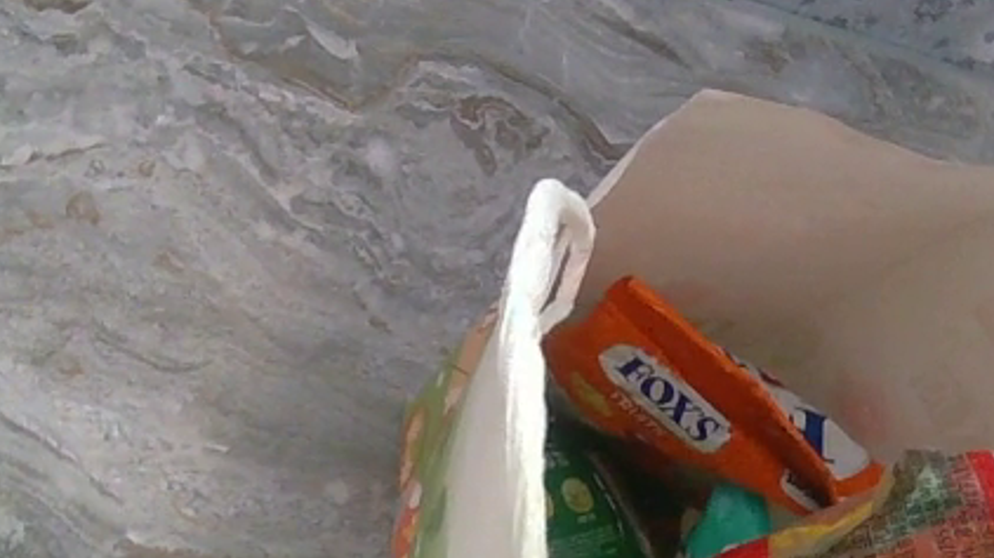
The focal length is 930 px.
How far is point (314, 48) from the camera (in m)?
0.473
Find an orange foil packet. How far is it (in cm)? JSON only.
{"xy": [632, 366], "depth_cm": 25.9}
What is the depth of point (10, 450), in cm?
36.2
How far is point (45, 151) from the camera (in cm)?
40.6
